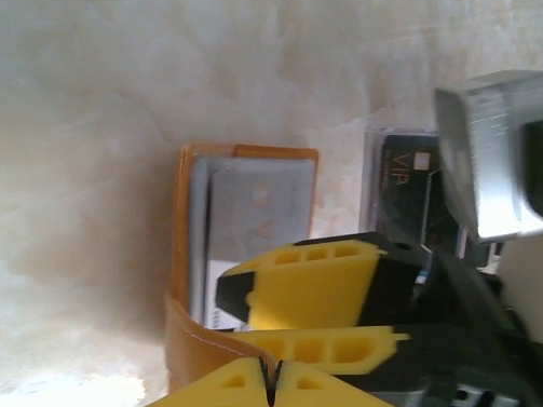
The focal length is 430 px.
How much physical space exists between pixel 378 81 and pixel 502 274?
0.592 feet

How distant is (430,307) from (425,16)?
248 mm

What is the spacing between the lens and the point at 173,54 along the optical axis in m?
0.178

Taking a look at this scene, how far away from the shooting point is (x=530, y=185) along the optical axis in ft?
0.333

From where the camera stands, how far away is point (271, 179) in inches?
7.95

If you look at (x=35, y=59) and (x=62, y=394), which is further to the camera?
(x=62, y=394)

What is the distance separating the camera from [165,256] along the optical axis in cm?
19.0

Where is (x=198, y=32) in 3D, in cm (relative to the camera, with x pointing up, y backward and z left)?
(7.2, -18.4, 3.1)

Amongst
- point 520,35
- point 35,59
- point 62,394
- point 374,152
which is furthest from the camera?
point 520,35

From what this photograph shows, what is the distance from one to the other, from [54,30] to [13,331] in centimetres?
10.6

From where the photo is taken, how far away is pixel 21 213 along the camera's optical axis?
0.145 meters

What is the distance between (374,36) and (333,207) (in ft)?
0.366

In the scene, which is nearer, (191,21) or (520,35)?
(191,21)

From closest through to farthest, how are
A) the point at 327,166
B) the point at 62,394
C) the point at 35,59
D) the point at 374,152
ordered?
the point at 35,59, the point at 62,394, the point at 327,166, the point at 374,152

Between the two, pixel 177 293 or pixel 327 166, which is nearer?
pixel 177 293

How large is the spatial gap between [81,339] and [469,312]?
0.144m

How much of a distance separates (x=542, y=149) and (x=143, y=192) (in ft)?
0.461

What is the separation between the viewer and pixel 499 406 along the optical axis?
9.3 centimetres

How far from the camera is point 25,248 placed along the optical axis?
14.8cm

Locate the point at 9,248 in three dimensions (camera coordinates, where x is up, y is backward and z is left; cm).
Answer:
(-1.6, -14.4, 9.1)

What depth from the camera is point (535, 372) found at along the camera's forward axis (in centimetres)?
10.4

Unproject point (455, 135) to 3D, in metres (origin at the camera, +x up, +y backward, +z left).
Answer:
(0.019, -0.121, -0.052)

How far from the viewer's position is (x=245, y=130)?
21.2 centimetres
